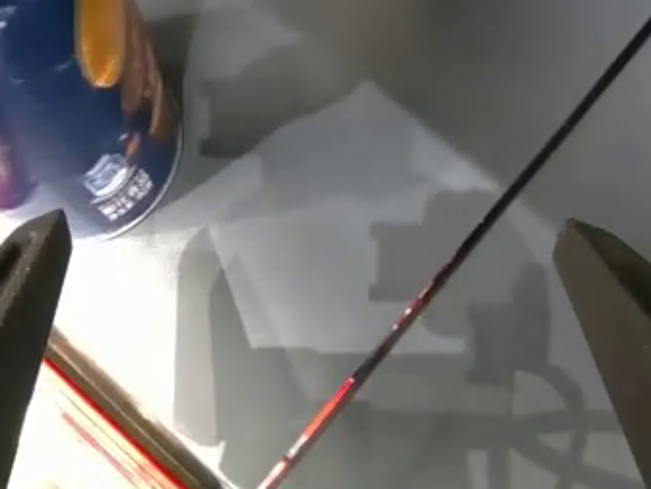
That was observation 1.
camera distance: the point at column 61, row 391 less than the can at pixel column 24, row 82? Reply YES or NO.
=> NO
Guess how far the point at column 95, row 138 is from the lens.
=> It's about 0.141 meters away.
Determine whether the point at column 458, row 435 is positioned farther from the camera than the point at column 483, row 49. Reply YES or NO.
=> NO
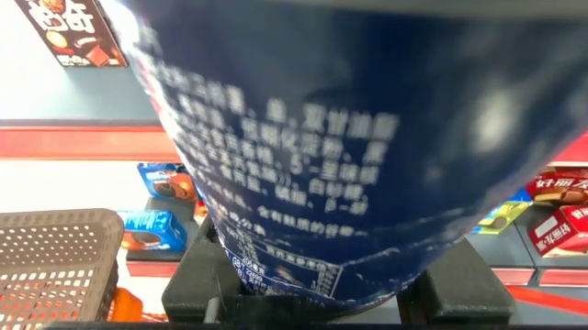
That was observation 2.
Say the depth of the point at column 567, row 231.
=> Looks like 0.556 meters.
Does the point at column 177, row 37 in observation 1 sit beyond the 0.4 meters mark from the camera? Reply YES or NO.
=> NO
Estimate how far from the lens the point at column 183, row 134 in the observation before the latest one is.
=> Maybe 0.208 meters.
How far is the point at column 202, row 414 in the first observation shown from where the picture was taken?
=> The camera is 0.185 meters from the point at column 202, row 414 in the first observation shown.
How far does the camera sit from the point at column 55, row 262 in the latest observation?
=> I'd say 0.326 meters.
